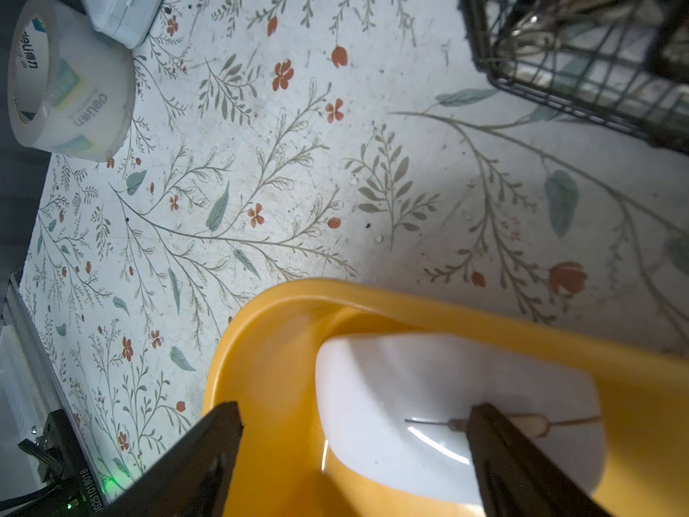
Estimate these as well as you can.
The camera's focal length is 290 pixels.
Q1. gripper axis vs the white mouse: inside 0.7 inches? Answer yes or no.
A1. yes

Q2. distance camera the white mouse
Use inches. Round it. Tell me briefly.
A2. Estimated at 4 inches.

